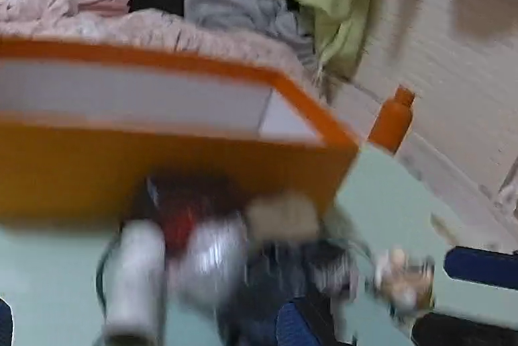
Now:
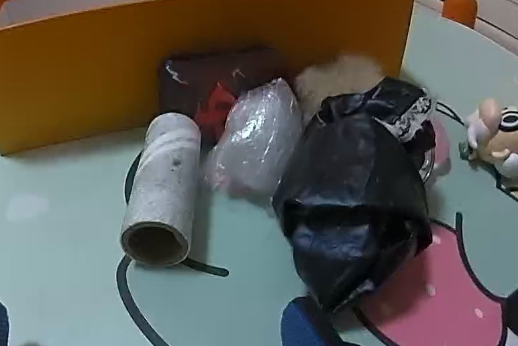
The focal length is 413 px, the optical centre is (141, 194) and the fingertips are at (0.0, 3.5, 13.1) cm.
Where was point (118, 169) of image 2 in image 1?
[90, 260]
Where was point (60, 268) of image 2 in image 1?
[43, 343]
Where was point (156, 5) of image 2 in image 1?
[150, 136]
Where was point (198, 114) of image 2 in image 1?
[165, 227]
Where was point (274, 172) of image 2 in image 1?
[222, 294]
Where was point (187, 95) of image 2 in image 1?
[159, 211]
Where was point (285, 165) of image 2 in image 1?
[231, 290]
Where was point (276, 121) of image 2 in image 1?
[230, 255]
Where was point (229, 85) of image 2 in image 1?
[195, 209]
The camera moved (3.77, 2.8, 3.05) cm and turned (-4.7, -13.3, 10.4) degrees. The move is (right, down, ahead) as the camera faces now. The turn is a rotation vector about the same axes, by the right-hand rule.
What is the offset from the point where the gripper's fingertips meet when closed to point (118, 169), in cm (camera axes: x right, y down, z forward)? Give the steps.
Match in image 1: (90, 260)
Lens distortion: small
Without the rotation = (90, 260) rotated by (4.7, 13.3, -10.4) degrees = (195, 225)
Parallax in x = 195 - 118 = 77 px
Pixels from centre = 195 - 141 = 54 px
Depth = (focal length * move right - pixels from centre * move ahead) / parallax = (413 * 3.77 - 54 * 3.05) / 77 = (1557.01 - 164.7) / 77 = 1392.31 / 77 = 18.1 cm
Right of the camera = (x - centre x) * depth / focal length = (118 - 141) * 18.1 / 413 = -1.0 cm
Down from the camera = (y - centre y) * depth / focal length = (169 - 194) * 18.1 / 413 = -1.1 cm
Offset = (right, down, depth) - fingertips = (-1.0, -1.1, 18.1) - (0.0, 3.5, 13.1) = (-1.0, -4.6, 5.0) cm
Between the fingers? no
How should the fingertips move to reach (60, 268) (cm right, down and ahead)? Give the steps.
Match in image 1: (43, 343)
Lens distortion: large, but it mostly cancels out here
Without the rotation = (43, 343) rotated by (4.7, 13.3, -10.4) degrees = (165, 309)
Parallax in x = 165 - 60 = 105 px
Pixels from centre = 165 - 141 = 24 px
Depth = (focal length * move right - pixels from centre * move ahead) / parallax = (413 * 3.77 - 24 * 3.05) / 105 = (1557.01 - 73.2) / 105 = 1483.81 / 105 = 14.1 cm
Right of the camera = (x - centre x) * depth / focal length = (60 - 141) * 14.1 / 413 = -2.8 cm
Down from the camera = (y - centre y) * depth / focal length = (268 - 194) * 14.1 / 413 = 2.5 cm
Offset = (right, down, depth) - fingertips = (-2.8, 2.5, 14.1) - (0.0, 3.5, 13.1) = (-2.8, -1.0, 1.0) cm
Between the fingers? maybe
